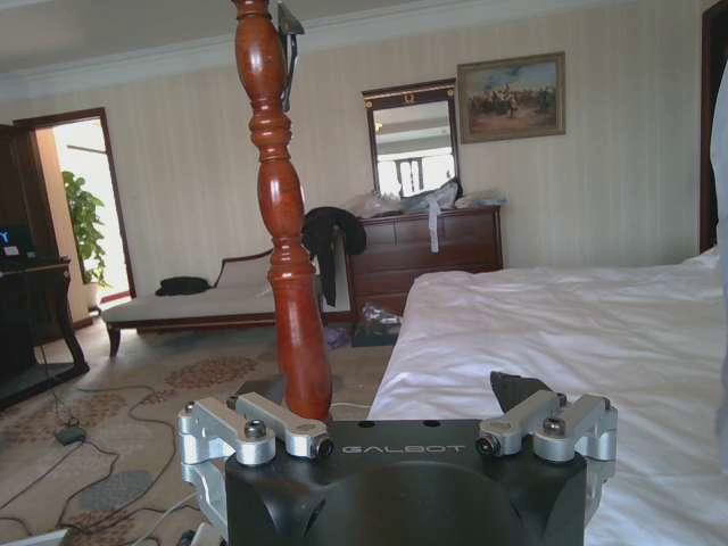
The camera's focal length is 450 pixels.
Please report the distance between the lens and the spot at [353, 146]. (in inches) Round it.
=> 148 in
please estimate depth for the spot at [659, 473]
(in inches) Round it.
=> 18 in
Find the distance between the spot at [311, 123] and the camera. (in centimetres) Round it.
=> 379 cm
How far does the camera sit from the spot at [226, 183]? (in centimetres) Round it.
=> 398 cm
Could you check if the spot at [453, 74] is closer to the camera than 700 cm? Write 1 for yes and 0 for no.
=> 1
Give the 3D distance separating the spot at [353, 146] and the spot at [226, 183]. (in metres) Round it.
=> 1.18 m
